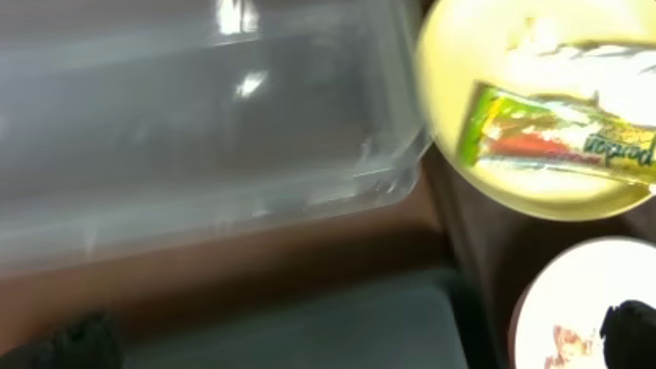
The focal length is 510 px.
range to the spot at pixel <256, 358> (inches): 12.1
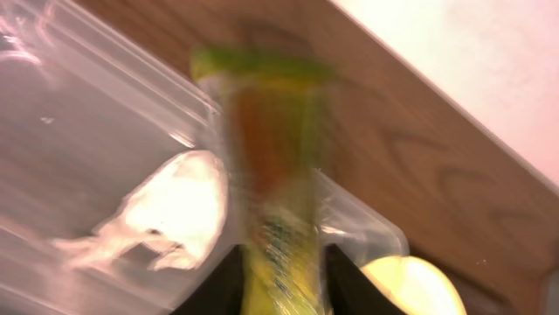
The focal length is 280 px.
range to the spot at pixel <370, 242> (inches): 11.5
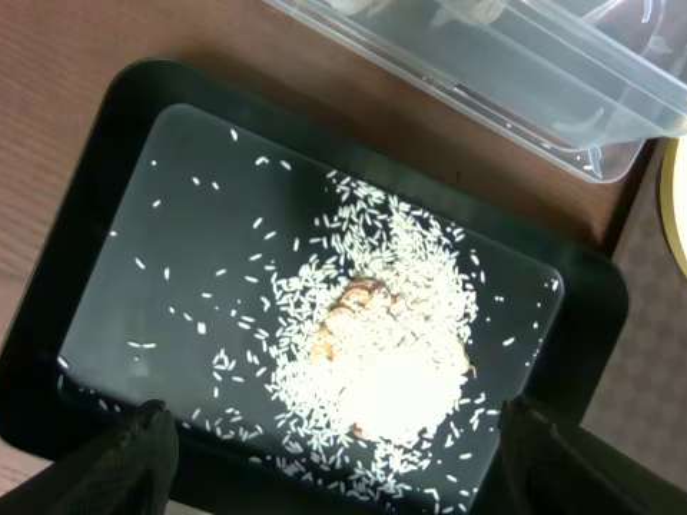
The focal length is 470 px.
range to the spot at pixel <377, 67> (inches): 10.0
